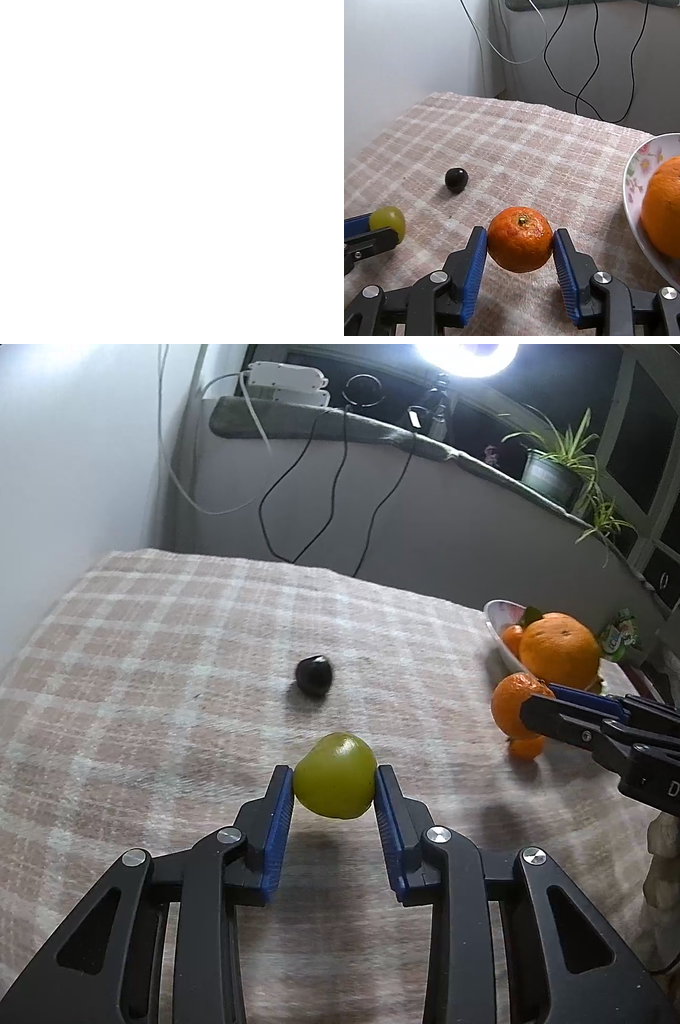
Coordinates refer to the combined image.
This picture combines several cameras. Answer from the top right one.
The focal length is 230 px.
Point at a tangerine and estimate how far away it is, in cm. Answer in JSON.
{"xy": [519, 238], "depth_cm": 11.4}
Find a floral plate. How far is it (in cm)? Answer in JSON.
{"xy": [638, 168], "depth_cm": 17.6}
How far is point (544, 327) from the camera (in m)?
0.127
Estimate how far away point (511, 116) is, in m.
0.307
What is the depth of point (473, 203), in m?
0.212
